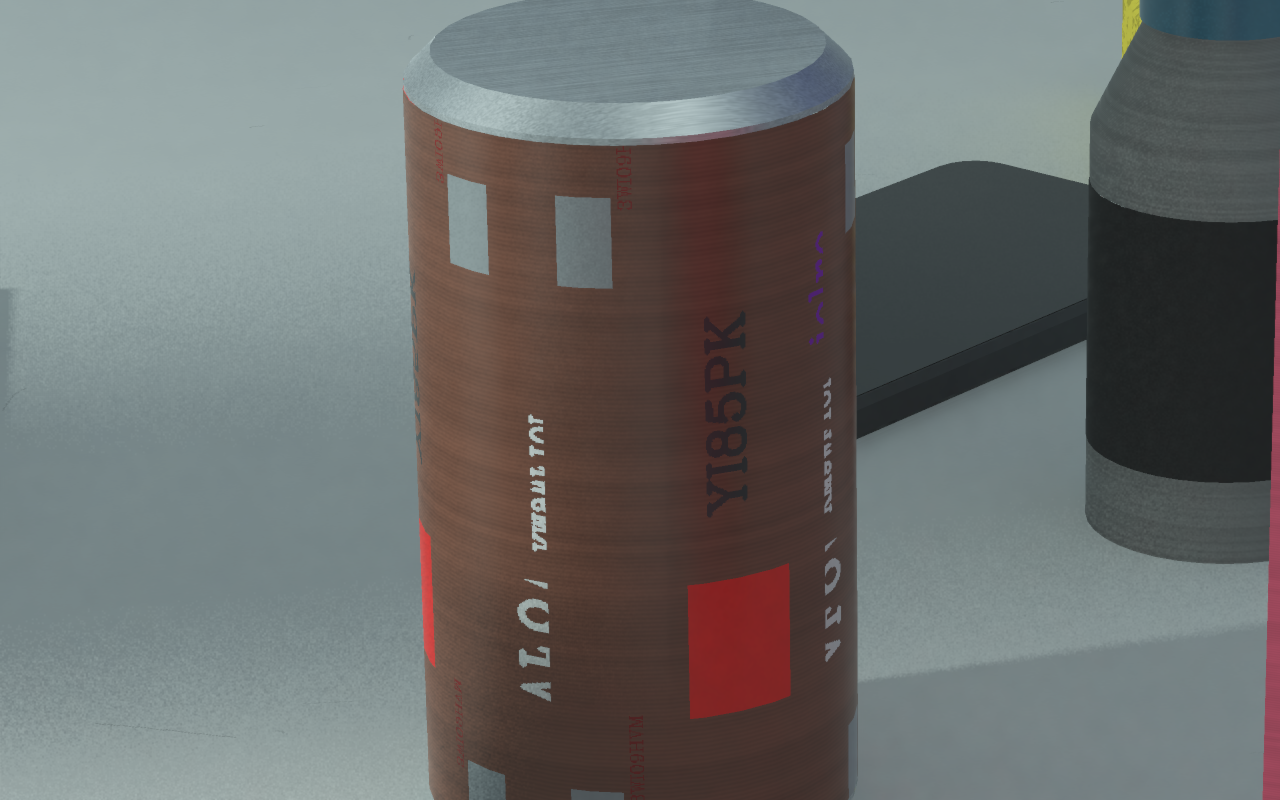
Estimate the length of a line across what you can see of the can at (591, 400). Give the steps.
Physical span: about 6.5 cm
Edges: (415, 401), (855, 399)
Span in pixels = sqrt((855 - 415)^2 + (401 - 399)^2) = 440 px
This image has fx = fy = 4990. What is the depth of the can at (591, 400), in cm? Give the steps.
Distance = focal length * physical span / span in pixels = 4990 * 6.5 / 440 = 73.7 cm
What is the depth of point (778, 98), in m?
0.708
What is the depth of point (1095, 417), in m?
0.864
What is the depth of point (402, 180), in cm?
106.5
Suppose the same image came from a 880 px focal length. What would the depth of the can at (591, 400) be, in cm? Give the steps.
Distance = focal length * physical span / span in pixels = 880 * 6.5 / 440 = 13.0 cm
